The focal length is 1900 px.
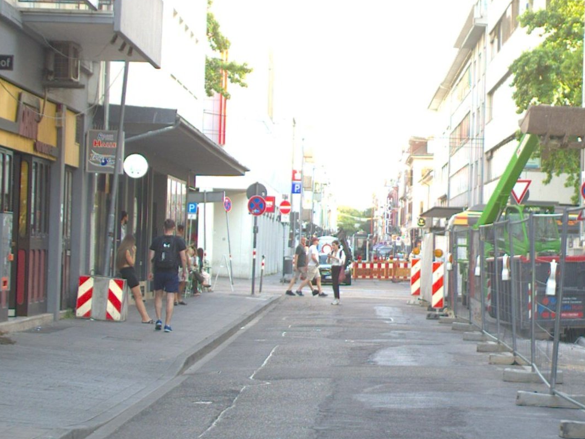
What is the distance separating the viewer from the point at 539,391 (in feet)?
72.6

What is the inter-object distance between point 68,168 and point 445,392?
39.4ft

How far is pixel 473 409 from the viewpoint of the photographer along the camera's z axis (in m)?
18.8

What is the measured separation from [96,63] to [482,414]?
43.6 ft

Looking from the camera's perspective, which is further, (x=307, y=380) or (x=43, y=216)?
(x=43, y=216)

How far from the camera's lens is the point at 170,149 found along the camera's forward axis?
42.3 meters

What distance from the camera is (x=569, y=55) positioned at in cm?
7260

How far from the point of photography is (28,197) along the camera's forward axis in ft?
92.0

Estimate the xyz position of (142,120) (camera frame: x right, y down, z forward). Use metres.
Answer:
(-2.69, -1.77, 34.16)

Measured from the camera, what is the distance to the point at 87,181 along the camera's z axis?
1327 inches

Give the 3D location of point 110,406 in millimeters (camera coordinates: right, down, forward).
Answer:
(-1821, 1853, 19010)

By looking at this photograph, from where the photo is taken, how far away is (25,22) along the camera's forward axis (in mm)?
26158

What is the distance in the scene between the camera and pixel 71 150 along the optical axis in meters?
31.4

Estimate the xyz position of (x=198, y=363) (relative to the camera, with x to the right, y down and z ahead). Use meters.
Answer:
(-1.25, 1.91, 25.21)

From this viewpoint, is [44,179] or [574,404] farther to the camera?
[44,179]

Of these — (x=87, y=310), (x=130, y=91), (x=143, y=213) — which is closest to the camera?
(x=87, y=310)

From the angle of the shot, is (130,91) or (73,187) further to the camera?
(130,91)

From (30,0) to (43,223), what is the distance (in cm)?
617

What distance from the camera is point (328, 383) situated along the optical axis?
2291 centimetres

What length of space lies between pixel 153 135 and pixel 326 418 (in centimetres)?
2011

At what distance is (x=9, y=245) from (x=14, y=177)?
2.31m

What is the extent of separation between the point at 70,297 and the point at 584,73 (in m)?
34.3

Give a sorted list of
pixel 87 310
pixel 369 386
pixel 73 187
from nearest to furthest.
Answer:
pixel 369 386
pixel 73 187
pixel 87 310
